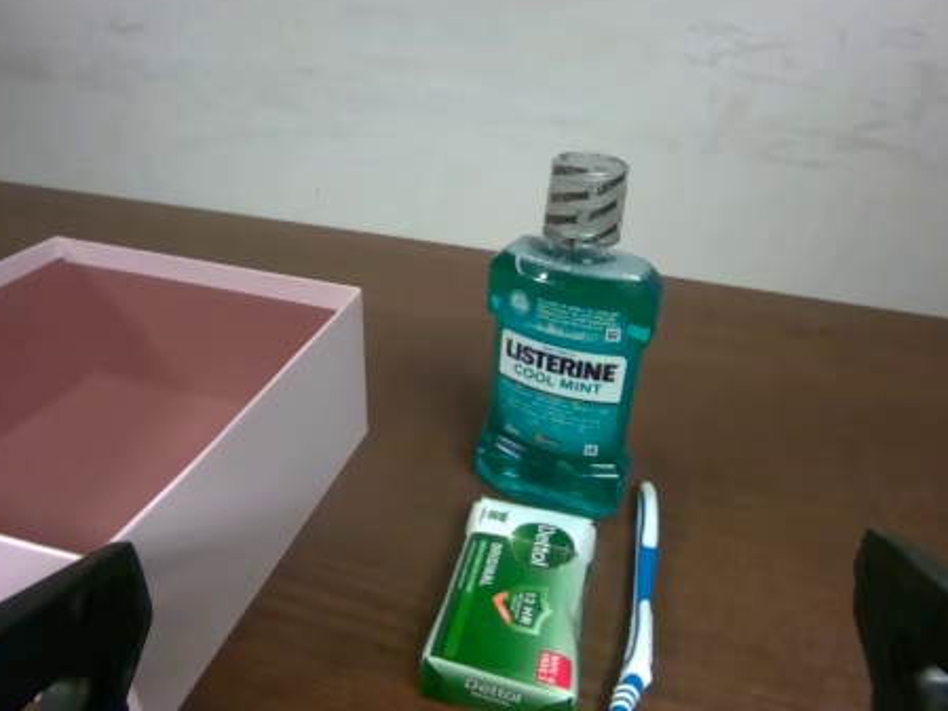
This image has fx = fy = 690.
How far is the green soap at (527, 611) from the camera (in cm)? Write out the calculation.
True span ~ 5.1 cm
Endpoints: (449, 596), (579, 622)
Span in pixels = sqrt((579 - 449)**2 + (622 - 596)**2) = 133 px
Distance from the camera = focal length * true span / span in pixels = 690 * 5.1 / 133 = 26.5 cm
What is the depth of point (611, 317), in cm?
28.8
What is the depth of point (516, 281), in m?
0.299
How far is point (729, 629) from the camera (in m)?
0.290
